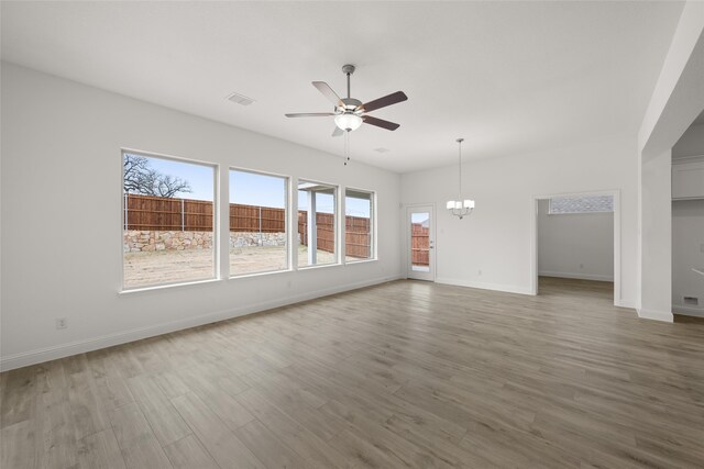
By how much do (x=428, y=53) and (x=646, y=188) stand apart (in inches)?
171

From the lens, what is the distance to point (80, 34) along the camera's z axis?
2514 mm

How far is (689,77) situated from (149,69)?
16.0 ft

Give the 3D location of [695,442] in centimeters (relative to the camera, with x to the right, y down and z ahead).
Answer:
(224, 135, 187)

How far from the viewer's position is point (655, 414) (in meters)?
2.14

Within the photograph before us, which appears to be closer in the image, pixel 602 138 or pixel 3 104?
pixel 3 104

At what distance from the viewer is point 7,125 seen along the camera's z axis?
2.89 m

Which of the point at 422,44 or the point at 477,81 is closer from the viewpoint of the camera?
the point at 422,44

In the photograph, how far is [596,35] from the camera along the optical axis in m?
2.47

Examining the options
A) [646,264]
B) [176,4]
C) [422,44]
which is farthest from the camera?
[646,264]

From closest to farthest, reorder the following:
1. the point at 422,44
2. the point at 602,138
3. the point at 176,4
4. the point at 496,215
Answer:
1. the point at 176,4
2. the point at 422,44
3. the point at 602,138
4. the point at 496,215

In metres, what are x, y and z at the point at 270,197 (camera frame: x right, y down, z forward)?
(-1.52, -0.69, 5.34)

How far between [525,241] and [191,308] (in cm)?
648

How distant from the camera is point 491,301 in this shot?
18.3 feet

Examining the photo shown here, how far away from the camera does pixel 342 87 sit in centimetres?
337

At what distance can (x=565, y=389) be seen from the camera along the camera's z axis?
2.50 meters

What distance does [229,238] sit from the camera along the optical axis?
4625mm

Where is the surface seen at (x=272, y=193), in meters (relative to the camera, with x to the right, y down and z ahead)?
(-1.49, -0.76, 5.38)

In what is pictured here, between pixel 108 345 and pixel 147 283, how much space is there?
0.82 m

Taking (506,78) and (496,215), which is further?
(496,215)

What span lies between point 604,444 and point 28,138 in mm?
5658

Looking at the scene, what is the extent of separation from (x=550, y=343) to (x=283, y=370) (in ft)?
10.5

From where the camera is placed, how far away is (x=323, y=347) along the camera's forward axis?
11.2 ft
